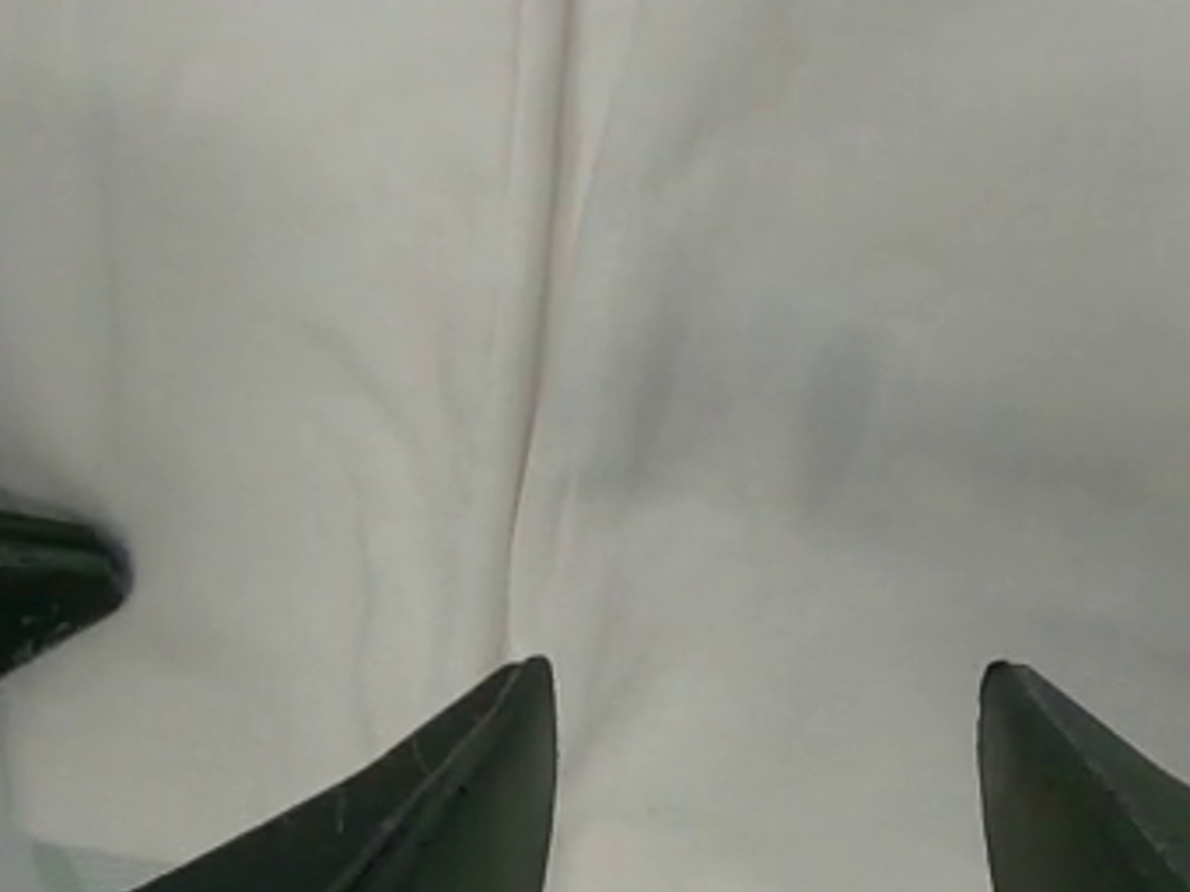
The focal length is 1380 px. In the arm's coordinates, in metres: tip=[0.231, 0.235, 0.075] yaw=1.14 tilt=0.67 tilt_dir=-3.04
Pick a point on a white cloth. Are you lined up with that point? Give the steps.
White cloth: at (1118, 75)
Spot straight below the gripper: (929, 530)
Gap right in the image ~ 0.024 m
Gap up in the image ~ 0.065 m
Image right, in the arm's axes = (cos(yaw), sin(yaw)) = (cos(1.14), sin(1.14)) = (0.418, 0.909)
Image up, in the arm's axes = (-sin(yaw), cos(yaw)) = (-0.909, 0.418)
Move = gap right * image right + gap up * image up = 0.024 * (0.418, 0.909) + 0.065 * (-0.909, 0.418) = (-0.049, 0.049) m
Goal = tip + move = (0.231, 0.235) + (-0.049, 0.049) = (0.182, 0.284) m
Distance to move = sqrt((-0.049)**2 + 0.049**2) = 0.069 m
Lined up (within 0.02 m)? 0.069 >= 0.02, so no
